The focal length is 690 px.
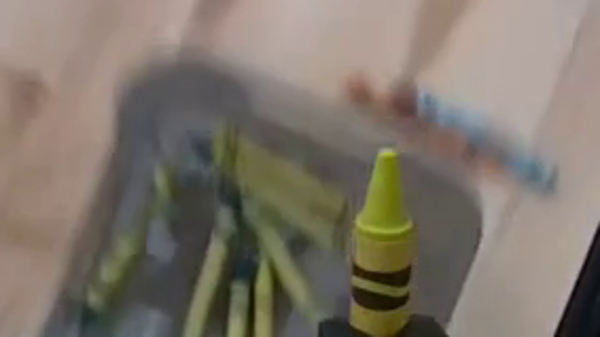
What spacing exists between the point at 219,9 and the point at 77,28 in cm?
6.4

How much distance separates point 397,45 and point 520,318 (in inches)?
5.91

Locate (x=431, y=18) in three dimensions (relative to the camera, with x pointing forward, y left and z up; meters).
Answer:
(0.343, -0.065, 0.073)

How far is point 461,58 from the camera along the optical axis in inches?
13.54

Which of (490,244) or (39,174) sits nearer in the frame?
(39,174)

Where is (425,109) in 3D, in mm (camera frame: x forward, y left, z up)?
(339, -61, 28)

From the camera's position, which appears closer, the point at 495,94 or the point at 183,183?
the point at 183,183

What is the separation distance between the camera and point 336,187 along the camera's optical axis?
32.8 centimetres

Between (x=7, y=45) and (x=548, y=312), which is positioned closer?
(x=7, y=45)

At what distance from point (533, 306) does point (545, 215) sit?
47mm

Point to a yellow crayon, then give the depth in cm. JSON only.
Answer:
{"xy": [378, 253], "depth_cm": 9.5}

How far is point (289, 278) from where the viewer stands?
0.316 meters

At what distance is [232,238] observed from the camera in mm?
317

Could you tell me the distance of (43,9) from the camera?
0.317m

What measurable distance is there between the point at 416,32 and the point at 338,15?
40mm

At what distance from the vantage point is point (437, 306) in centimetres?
33.5

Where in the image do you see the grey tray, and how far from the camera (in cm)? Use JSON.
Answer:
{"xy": [433, 198], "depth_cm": 33.8}

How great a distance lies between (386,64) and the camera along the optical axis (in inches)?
13.32

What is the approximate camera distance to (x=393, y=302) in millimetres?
96
